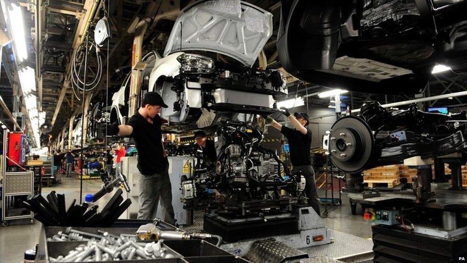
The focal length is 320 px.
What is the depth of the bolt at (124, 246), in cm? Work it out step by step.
Opposite edges: (117, 250), (131, 241)
Physical size ≈ 7.1 cm
Size in the image = √((131 − 117)² + (250 − 241)²) = 17 px
Depth = focal length × physical size / size in the image = 320 × 7.1 / 17 = 133.6 cm
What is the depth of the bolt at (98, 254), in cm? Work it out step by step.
Opposite edges: (97, 246), (98, 261)
Physical size ≈ 5.8 cm
Size in the image = √((98 − 97)² + (261 − 246)²) = 15 px
Depth = focal length × physical size / size in the image = 320 × 5.8 / 15 = 123.7 cm
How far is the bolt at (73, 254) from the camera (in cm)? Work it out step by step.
Opposite edges: (63, 261), (83, 245)
Physical size ≈ 10.7 cm
Size in the image = √((83 − 63)² + (261 − 245)²) = 26 px
Depth = focal length × physical size / size in the image = 320 × 10.7 / 26 = 131.7 cm
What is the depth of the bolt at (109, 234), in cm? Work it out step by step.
Opposite edges: (97, 231), (117, 238)
Physical size ≈ 12.3 cm
Size in the image = √((117 − 97)² + (238 − 231)²) = 21 px
Depth = focal length × physical size / size in the image = 320 × 12.3 / 21 = 187.4 cm
